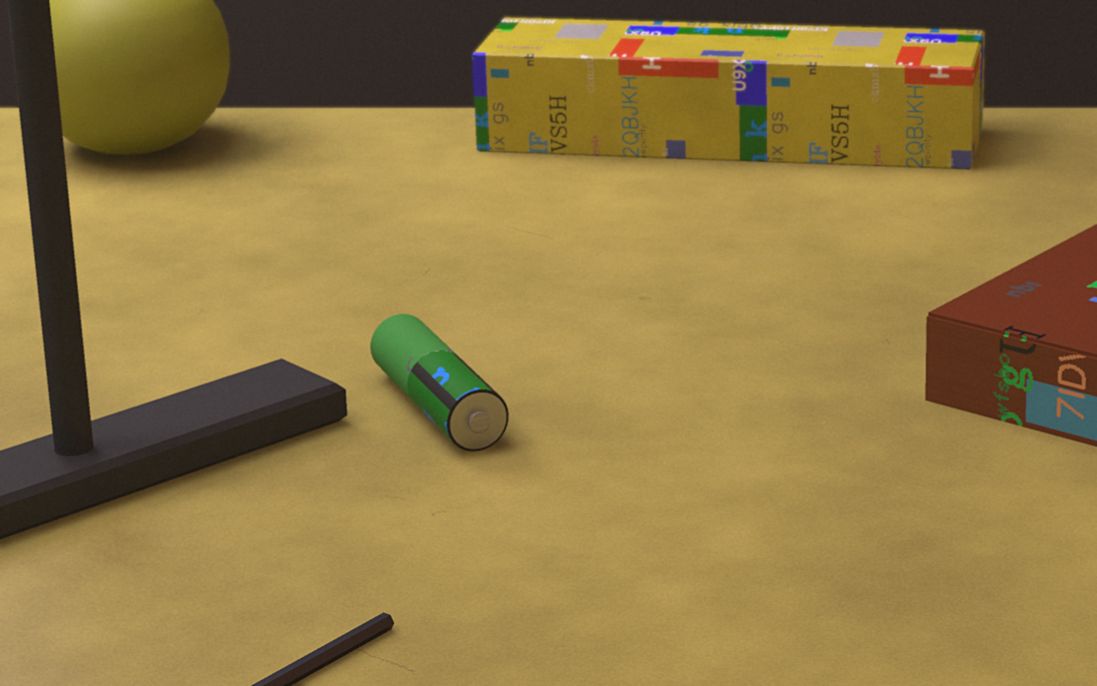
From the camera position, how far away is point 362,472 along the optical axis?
31.58 inches

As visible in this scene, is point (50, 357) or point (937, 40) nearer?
point (50, 357)

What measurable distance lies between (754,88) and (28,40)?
349 mm

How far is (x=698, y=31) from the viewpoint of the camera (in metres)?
1.064

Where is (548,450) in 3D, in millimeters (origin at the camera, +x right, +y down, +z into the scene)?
(0, 30, 811)

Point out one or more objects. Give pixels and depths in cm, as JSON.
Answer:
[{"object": "box", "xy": [731, 92], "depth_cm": 103.2}]

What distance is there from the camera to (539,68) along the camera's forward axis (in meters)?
1.044

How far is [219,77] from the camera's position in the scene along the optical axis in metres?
1.058

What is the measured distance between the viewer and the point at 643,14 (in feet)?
4.205

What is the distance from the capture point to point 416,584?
737mm

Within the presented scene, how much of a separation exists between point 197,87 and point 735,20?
0.313 m

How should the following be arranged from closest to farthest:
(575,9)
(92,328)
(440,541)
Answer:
(440,541), (92,328), (575,9)

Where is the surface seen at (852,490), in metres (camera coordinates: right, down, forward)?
(0.080, 0.039, 0.781)

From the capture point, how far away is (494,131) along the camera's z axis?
105.7cm

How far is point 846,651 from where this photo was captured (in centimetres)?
69.6

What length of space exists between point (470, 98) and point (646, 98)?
275 millimetres

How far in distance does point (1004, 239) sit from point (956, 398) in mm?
142

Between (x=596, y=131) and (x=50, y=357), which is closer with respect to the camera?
(x=50, y=357)
